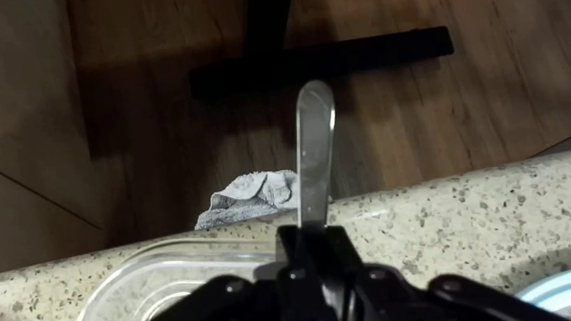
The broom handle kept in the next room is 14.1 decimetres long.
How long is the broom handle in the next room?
The broom handle is 14.1 decimetres long.
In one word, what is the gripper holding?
Utensil
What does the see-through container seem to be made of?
Clear plastic or glass
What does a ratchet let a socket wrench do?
Turn a fastener without being repositioned
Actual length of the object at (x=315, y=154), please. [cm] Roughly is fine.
5 centimeters
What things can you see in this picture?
There is a metal utensil in a black gripper, a speckled counter, a clear container, a grey cloth, part of a blue and white dish, and a black stand on a wooden-looking floor.
